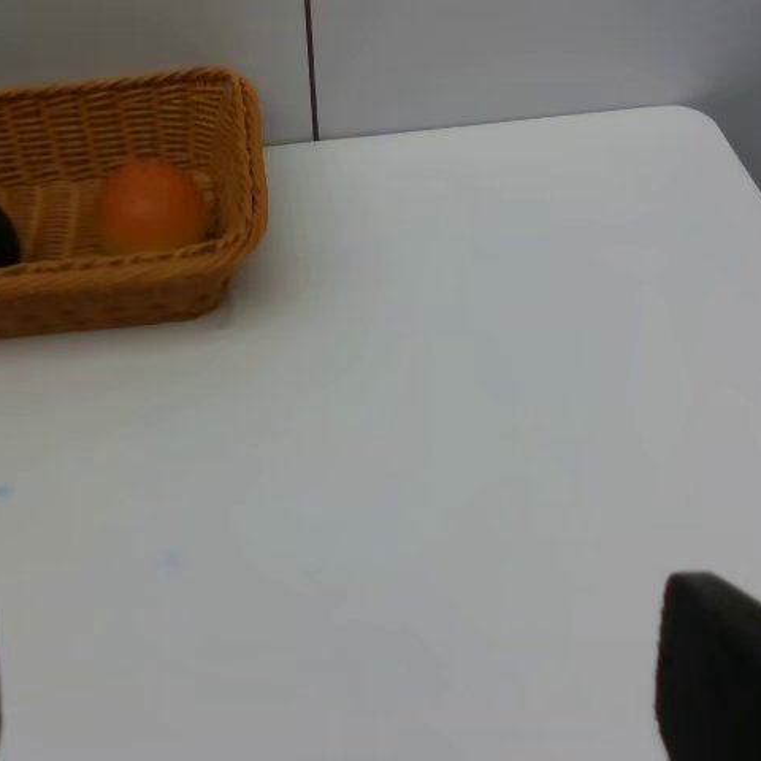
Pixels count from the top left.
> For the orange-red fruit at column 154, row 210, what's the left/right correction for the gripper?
I'd say 8.1 cm left.
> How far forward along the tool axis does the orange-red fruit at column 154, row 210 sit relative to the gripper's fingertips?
It's 44.0 cm.
